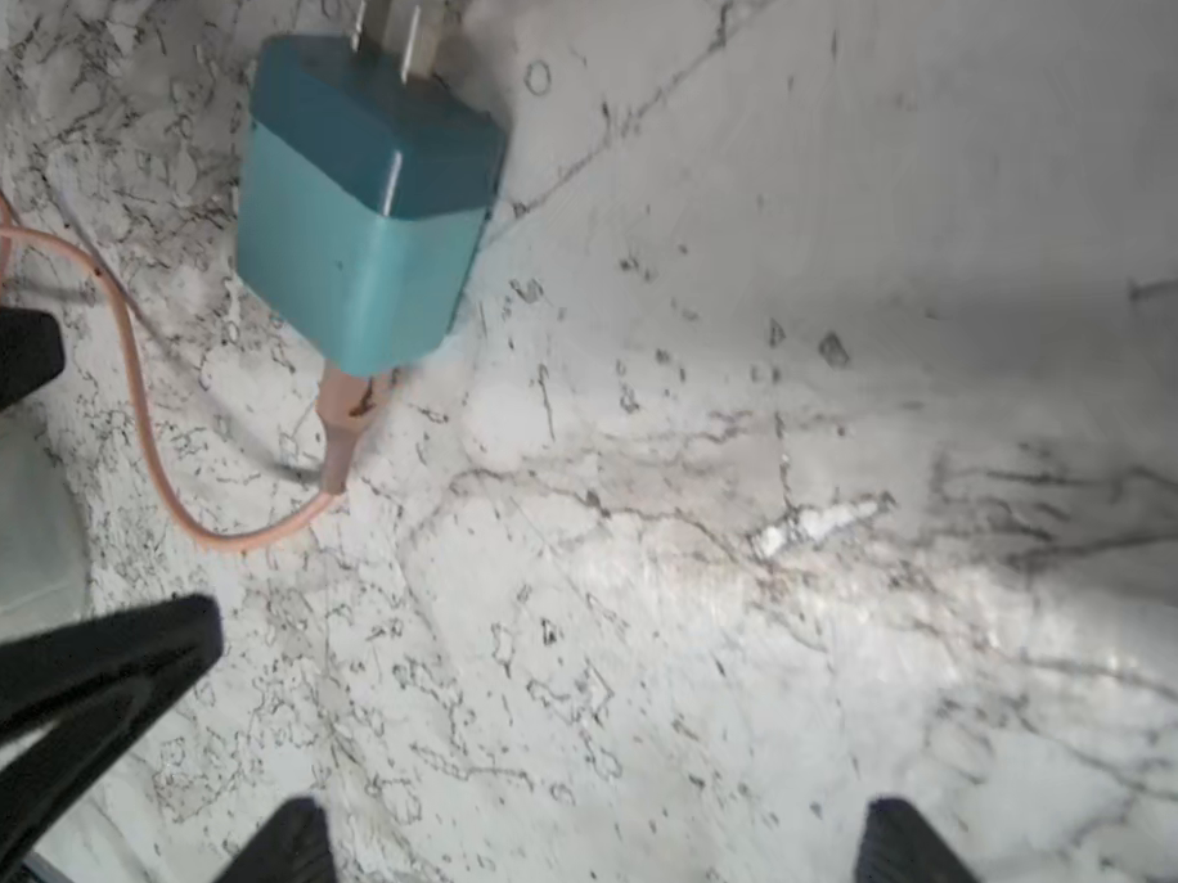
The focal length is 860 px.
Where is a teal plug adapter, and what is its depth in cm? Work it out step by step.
Position in the image: (376, 156)
Edge pixels: (247, 155), (495, 190)
Apparent size = sqrt((495 - 247)^2 + (190 - 155)^2) = 250 px
Actual size ≈ 4.4 cm
Depth = focal length * actual size / apparent size = 860 * 4.4 / 250 = 15.1 cm
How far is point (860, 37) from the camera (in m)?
0.12
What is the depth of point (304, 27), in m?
0.18
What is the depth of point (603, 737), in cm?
17.3
